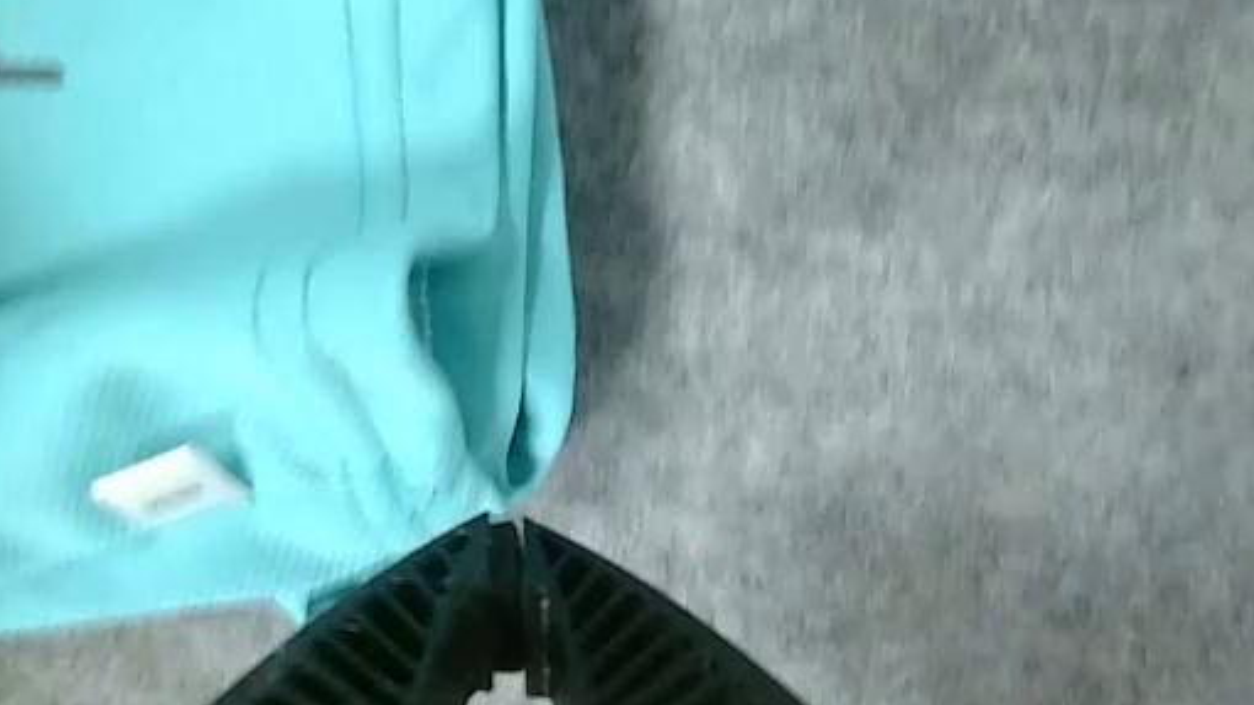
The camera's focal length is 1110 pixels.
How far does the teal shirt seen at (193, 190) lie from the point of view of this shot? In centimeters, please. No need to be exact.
16
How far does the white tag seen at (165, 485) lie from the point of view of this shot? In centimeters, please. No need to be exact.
17
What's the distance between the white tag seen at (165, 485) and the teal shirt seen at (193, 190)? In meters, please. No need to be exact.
0.04
